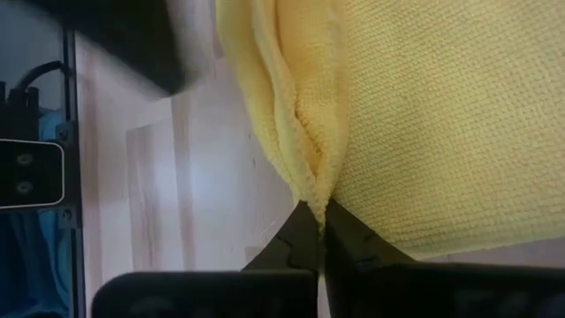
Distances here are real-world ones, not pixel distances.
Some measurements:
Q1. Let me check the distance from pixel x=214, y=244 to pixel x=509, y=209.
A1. It's about 125 millimeters.

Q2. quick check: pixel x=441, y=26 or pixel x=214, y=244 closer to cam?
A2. Pretty sure it's pixel x=441, y=26.

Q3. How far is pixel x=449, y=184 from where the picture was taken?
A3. Somewhere near 97 millimeters.

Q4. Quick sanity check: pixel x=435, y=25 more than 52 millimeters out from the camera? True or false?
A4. True

